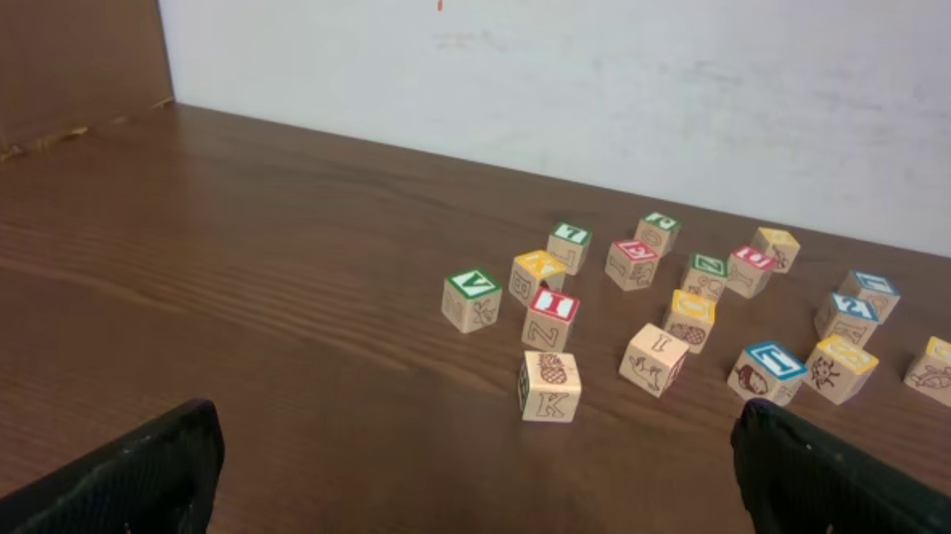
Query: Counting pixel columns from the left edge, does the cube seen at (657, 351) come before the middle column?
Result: no
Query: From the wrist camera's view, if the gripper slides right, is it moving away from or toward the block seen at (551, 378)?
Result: toward
